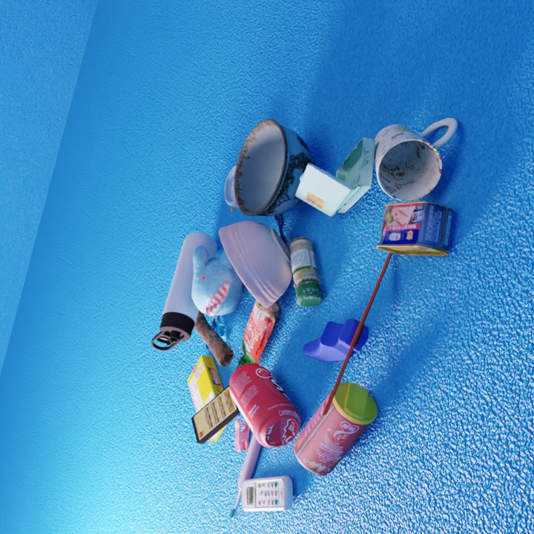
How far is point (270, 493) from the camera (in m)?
1.057
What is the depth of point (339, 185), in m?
0.906
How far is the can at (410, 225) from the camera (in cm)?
85.8
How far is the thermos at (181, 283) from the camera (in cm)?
133.4
